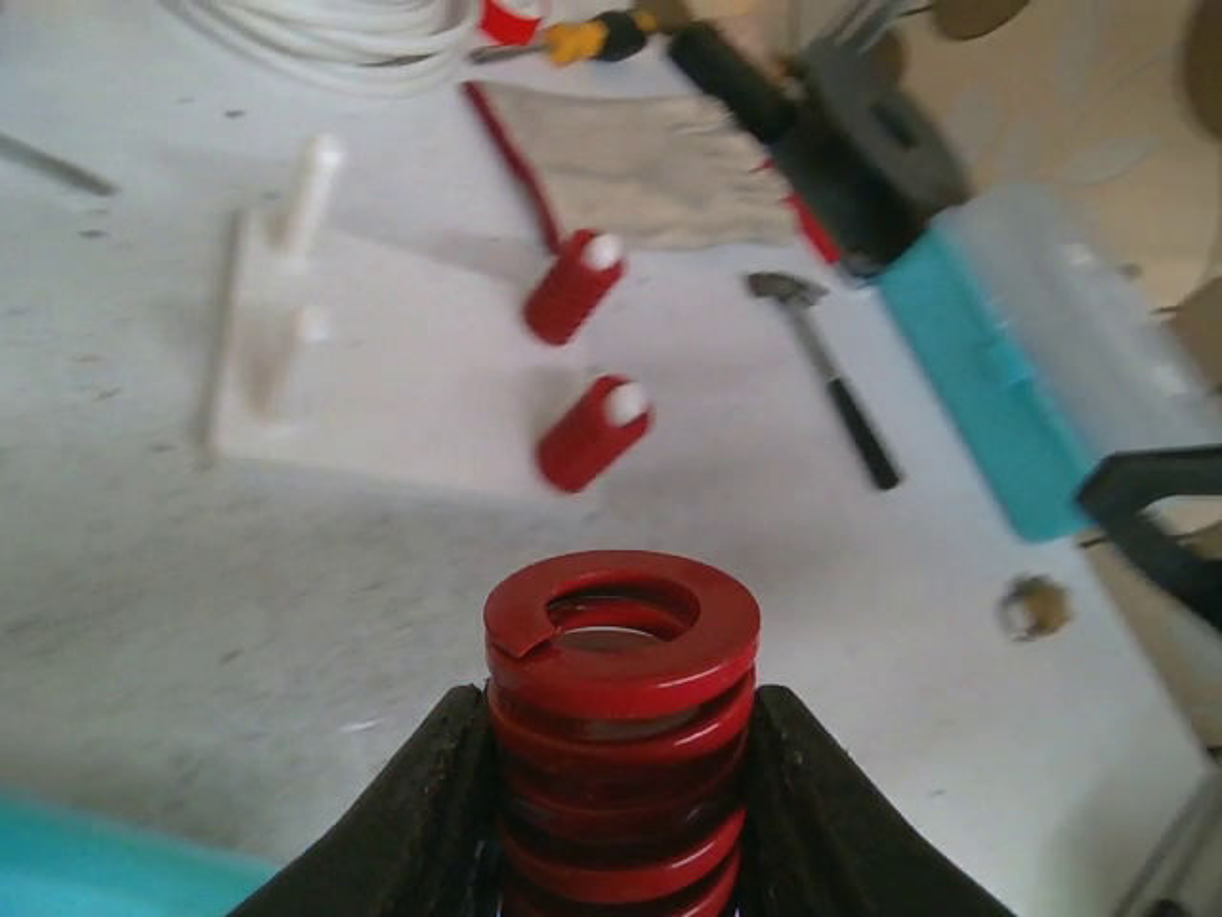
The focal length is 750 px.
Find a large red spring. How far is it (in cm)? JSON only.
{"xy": [592, 845], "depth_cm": 7.8}
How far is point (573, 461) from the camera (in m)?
0.312
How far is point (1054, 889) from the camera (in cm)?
39.8
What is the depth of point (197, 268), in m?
0.302
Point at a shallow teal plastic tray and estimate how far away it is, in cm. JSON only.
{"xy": [1024, 444], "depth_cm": 53.6}
